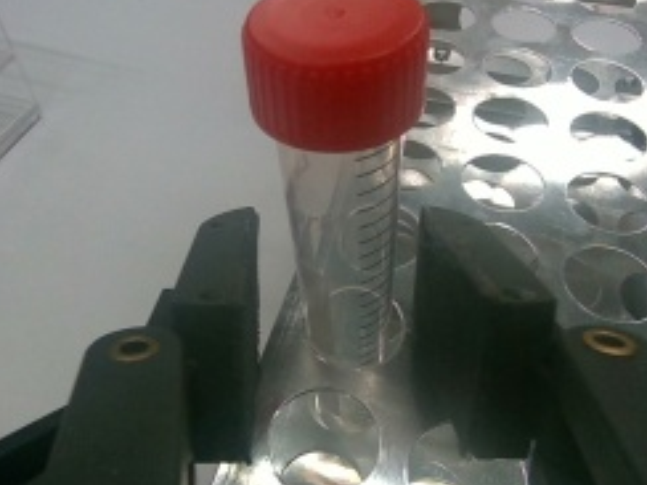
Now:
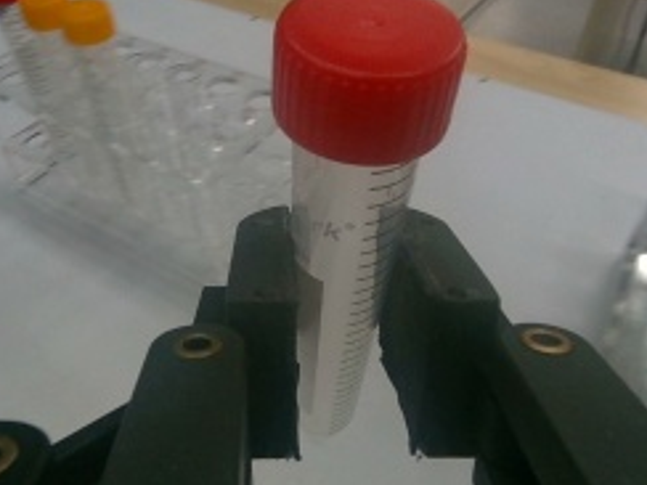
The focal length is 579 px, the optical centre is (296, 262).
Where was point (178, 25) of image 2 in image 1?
out of view
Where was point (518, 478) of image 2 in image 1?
on the gripper
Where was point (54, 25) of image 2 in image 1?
out of view
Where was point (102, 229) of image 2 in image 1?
out of view
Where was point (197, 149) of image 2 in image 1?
out of view
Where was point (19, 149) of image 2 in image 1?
out of view
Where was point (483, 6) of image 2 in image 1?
out of view
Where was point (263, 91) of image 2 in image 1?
out of view
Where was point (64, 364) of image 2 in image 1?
out of view
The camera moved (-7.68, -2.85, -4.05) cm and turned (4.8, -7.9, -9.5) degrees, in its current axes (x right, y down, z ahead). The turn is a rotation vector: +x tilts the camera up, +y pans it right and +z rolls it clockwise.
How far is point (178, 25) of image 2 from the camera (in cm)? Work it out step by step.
In image 1: out of view, so can't triangulate
Depth by eye ~ 48.0 cm
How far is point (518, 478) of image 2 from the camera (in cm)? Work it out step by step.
In image 1: it moves with the camera, so can't triangulate
Depth by eye ~ 7.0 cm
